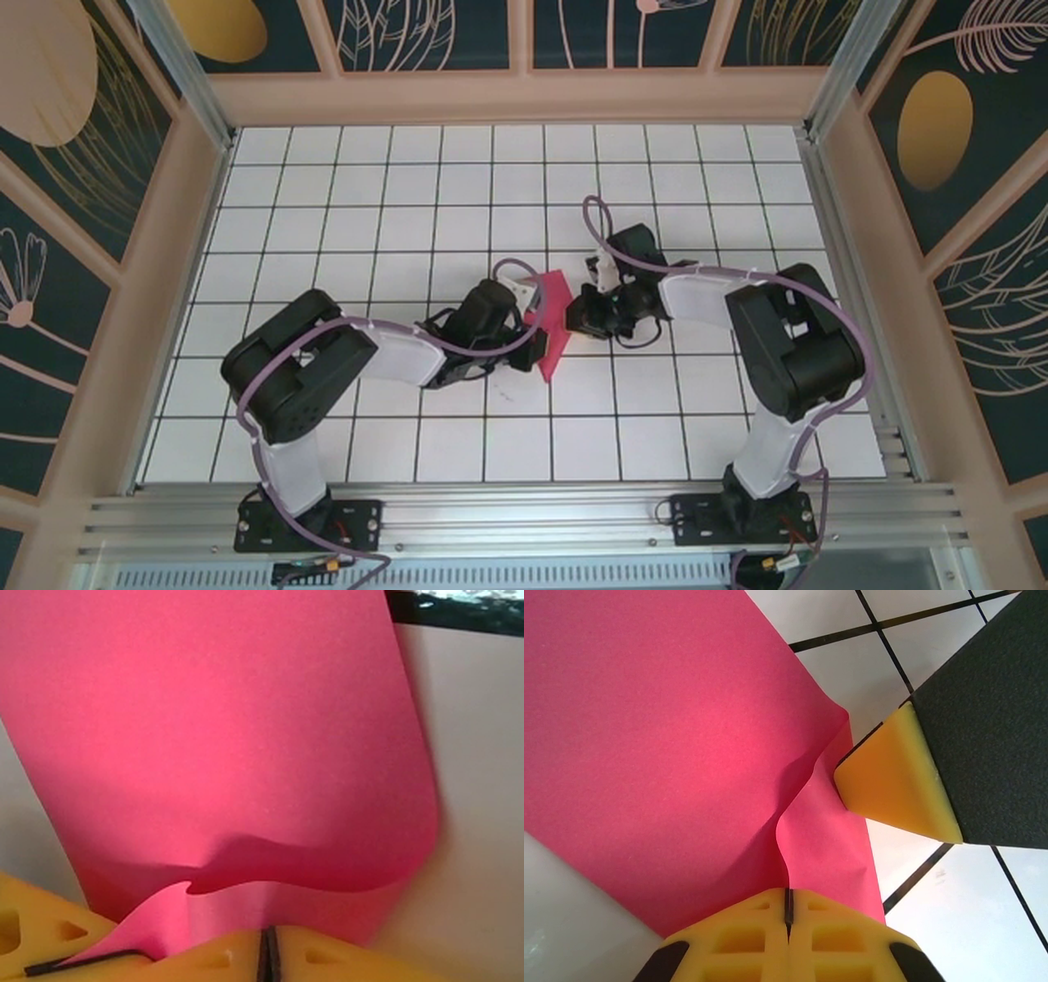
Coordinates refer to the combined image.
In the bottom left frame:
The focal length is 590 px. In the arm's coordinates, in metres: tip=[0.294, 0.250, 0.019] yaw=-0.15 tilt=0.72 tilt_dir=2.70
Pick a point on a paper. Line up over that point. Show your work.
Paper: pixel (169, 632)
Spot straight below the gripper: (300, 934)
Error right in the image ~ -0.023 m
Error up in the image ~ 0.049 m
Image right, in the arm's axes = (cos(yaw), sin(yaw)) = (cos(-0.15), sin(-0.15)) = (0.989, -0.149)
Image up, in the arm's axes = (-sin(yaw), cos(yaw)) = (0.149, 0.989)
Move = error right * image right + error up * image up = -0.023 * (0.989, -0.149) + 0.049 * (0.149, 0.989) = (-0.015, 0.052) m
New position = tip + move = (0.294, 0.250) + (-0.015, 0.052) = (0.279, 0.302) m
Length of the move = sqrt((-0.015)**2 + 0.052**2) = 0.054 m
Lined up to begin with (within 0.02 m)? 0.054 >= 0.02, so no
